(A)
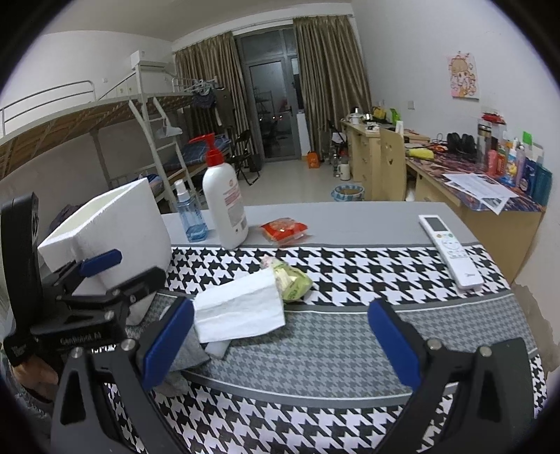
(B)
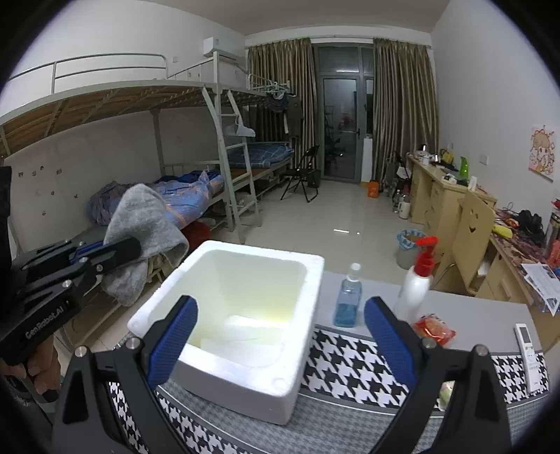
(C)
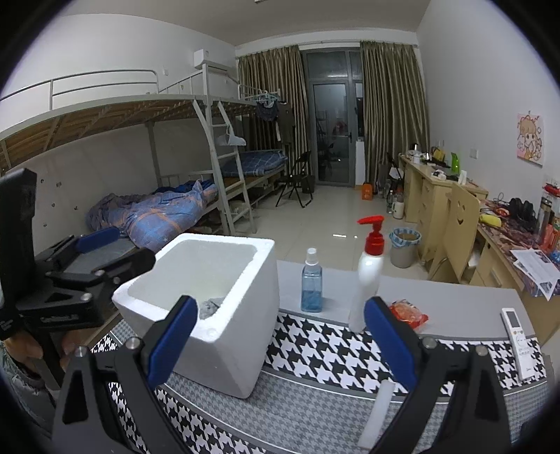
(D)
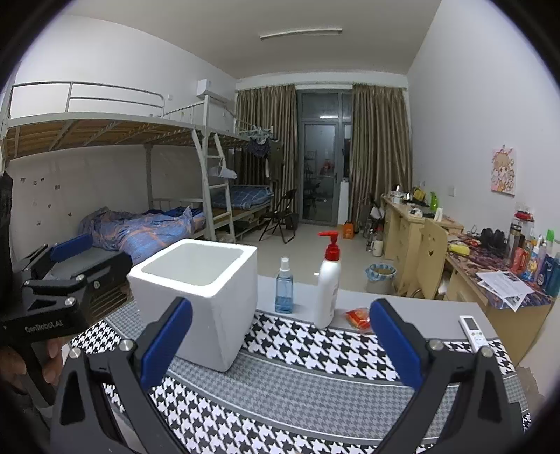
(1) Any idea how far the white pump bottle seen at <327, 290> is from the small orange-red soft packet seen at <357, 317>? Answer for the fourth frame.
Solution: 0.1 metres
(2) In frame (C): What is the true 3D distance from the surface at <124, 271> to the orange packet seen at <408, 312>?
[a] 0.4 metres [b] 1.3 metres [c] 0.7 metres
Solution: [a] 0.4 metres
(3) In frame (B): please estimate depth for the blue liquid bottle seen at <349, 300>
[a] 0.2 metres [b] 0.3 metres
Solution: [b] 0.3 metres
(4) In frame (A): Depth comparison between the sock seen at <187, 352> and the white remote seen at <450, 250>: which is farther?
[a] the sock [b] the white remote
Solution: [b] the white remote
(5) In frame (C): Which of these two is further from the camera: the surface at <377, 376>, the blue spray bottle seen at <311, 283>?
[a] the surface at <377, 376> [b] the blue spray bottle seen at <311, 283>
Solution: [b] the blue spray bottle seen at <311, 283>
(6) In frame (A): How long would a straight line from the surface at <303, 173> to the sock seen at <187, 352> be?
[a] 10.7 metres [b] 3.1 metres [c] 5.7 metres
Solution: [b] 3.1 metres
